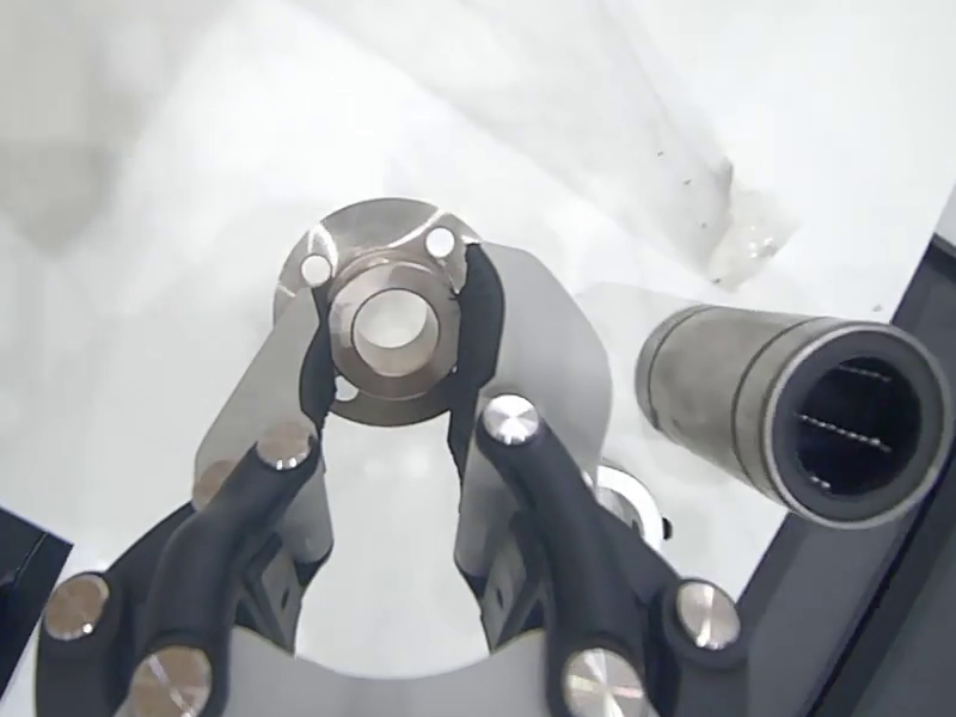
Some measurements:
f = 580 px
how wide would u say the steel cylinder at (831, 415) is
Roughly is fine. 2 in
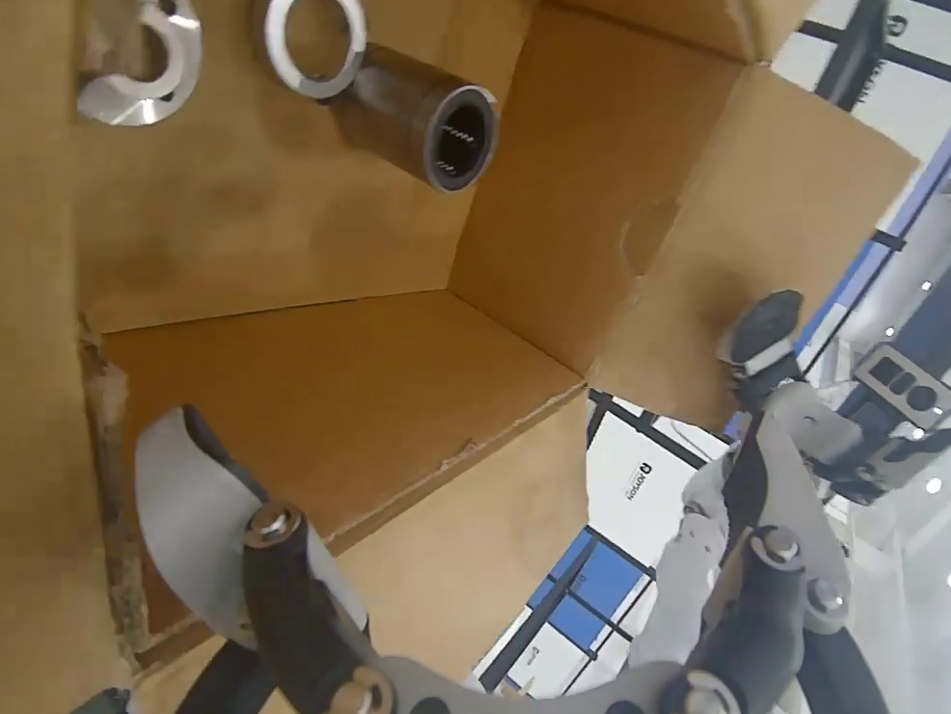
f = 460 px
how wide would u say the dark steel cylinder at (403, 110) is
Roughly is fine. 2 in
